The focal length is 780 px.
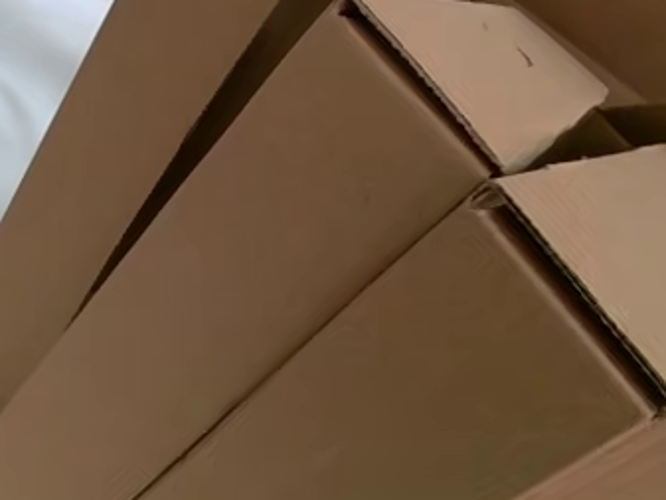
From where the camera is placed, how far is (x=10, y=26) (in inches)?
18.85

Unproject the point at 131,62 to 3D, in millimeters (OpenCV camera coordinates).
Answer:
(-57, -54, 215)

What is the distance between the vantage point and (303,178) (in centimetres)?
17.3

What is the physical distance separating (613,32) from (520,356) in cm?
21.9

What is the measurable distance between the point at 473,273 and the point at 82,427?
13.4 cm

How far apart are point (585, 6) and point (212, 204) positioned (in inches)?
8.25

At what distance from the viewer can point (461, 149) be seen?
0.16 metres

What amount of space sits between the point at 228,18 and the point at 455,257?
0.296 feet

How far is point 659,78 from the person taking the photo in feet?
1.07

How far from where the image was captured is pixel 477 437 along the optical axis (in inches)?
6.23

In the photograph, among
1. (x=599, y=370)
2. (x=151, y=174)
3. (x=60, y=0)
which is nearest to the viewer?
(x=599, y=370)

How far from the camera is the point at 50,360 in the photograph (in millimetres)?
226

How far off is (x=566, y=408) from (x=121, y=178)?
5.53 inches

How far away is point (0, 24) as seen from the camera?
0.47 m

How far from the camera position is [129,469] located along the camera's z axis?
21.7 cm

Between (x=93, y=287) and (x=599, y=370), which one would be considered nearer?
(x=599, y=370)

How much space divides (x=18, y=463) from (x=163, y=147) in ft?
0.38

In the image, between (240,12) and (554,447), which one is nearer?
(554,447)

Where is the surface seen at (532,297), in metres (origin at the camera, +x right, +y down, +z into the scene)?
(0.036, 0.009, 0.147)

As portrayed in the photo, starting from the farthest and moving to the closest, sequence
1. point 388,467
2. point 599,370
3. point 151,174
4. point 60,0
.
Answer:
1. point 60,0
2. point 151,174
3. point 388,467
4. point 599,370

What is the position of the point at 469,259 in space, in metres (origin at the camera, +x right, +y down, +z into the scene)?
(0.025, 0.002, 0.151)

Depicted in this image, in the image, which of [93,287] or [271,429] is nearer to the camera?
[271,429]

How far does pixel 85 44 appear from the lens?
53.3cm
